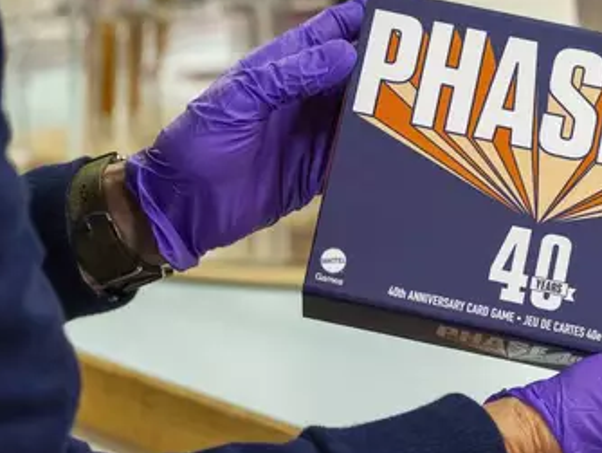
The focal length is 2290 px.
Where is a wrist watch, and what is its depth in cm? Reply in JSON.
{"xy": [105, 239], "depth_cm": 111.0}
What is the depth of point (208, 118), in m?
1.10
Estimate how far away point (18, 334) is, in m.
0.85
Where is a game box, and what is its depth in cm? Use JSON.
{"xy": [545, 188], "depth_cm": 102.1}
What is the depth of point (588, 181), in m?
1.02
